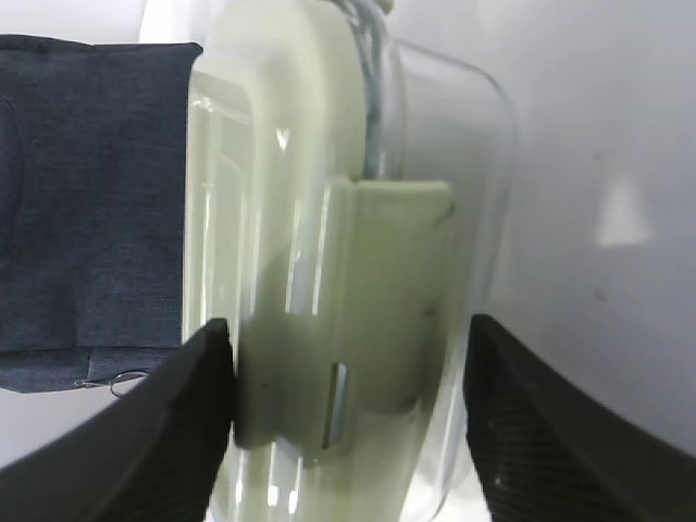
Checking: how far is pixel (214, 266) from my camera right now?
142 millimetres.

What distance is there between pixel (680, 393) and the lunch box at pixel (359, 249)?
58 millimetres.

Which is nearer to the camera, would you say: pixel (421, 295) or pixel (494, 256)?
Pixel (421, 295).

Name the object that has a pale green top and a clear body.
It looks like a plastic food container with a lid.

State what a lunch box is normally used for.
A lunch box is normally used for storing and carrying food.

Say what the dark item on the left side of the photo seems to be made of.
The dark item on the left seems to be made of fabric.

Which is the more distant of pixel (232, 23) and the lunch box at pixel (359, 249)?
Pixel (232, 23).

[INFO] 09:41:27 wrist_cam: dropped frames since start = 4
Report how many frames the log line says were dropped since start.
The log line says 4 frames were dropped since start.

